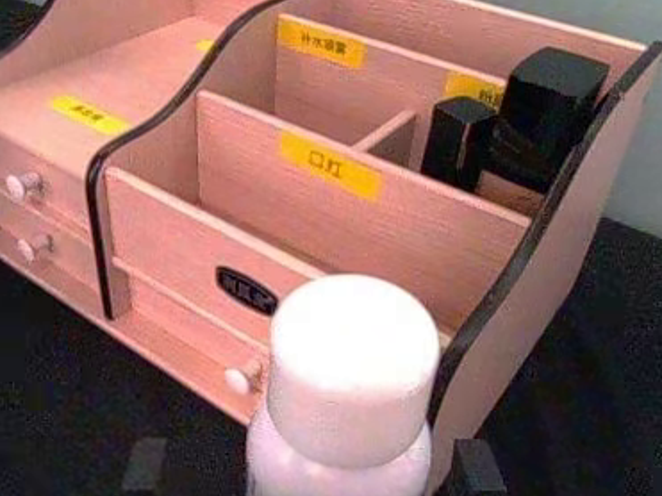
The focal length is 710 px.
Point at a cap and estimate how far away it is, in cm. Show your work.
Position in the image: (355, 345)
Endpoints: (345, 467), (360, 275)
Apparent size = sqrt((360 - 345)^2 + (467 - 275)^2) = 193 px
Actual size ≈ 4.1 cm
Distance from the camera = focal length * actual size / apparent size = 710 * 4.1 / 193 = 15.1 cm
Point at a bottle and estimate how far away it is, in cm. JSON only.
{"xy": [339, 445], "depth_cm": 14.3}
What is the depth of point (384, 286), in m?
0.153
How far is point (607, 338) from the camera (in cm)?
35.1
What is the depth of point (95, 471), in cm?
27.9
